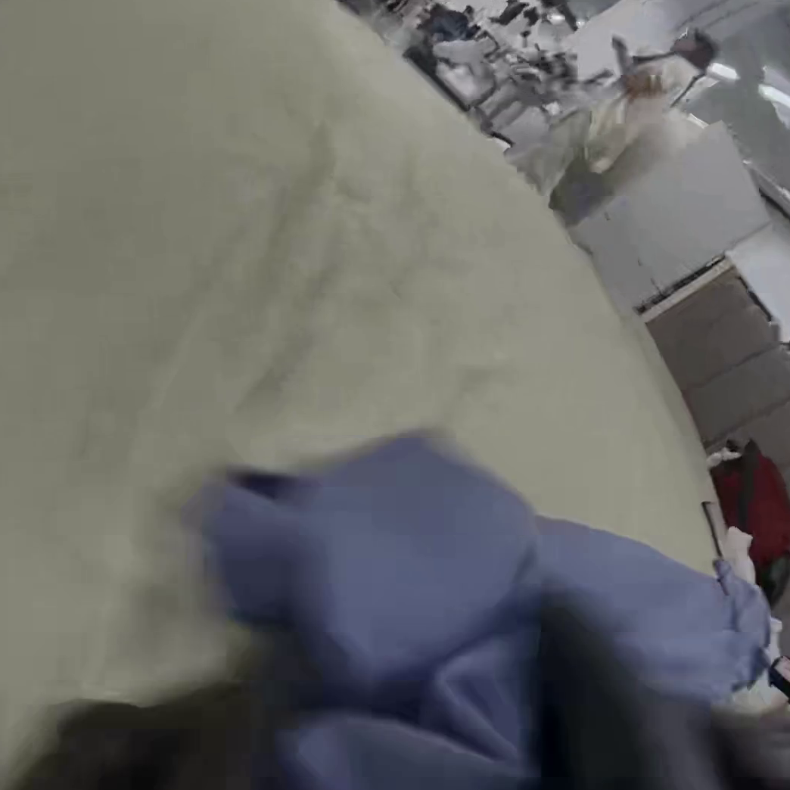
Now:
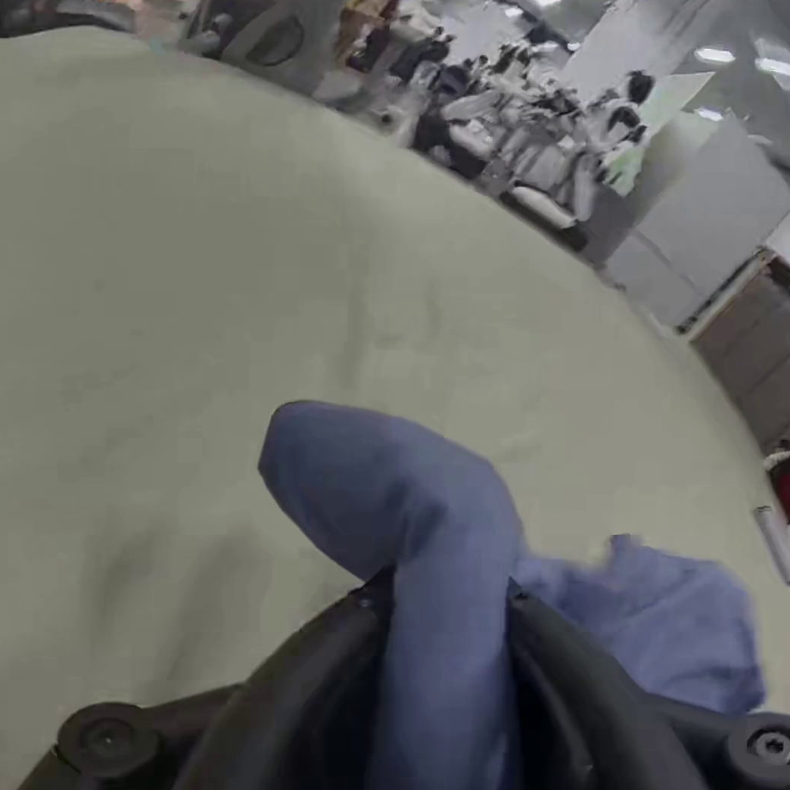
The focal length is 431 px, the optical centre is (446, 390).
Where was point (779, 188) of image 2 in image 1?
[755, 206]
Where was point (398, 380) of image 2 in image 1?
[356, 248]
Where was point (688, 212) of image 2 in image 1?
[658, 204]
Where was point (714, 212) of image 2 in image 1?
[685, 210]
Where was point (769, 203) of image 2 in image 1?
[741, 218]
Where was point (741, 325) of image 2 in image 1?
[701, 319]
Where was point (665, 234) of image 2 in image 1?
[635, 217]
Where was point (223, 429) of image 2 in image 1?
[72, 240]
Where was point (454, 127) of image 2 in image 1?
[442, 65]
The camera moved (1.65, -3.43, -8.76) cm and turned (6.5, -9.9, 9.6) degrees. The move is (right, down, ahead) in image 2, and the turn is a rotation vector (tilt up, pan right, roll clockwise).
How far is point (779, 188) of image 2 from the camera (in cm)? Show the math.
In image 1: (755, 206)
Lens distortion: too large to triangulate
Estimated depth ≈ 248.1 cm
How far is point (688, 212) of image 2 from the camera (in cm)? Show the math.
In image 1: (658, 204)
Lens distortion: too large to triangulate
Estimated depth ≈ 275.2 cm
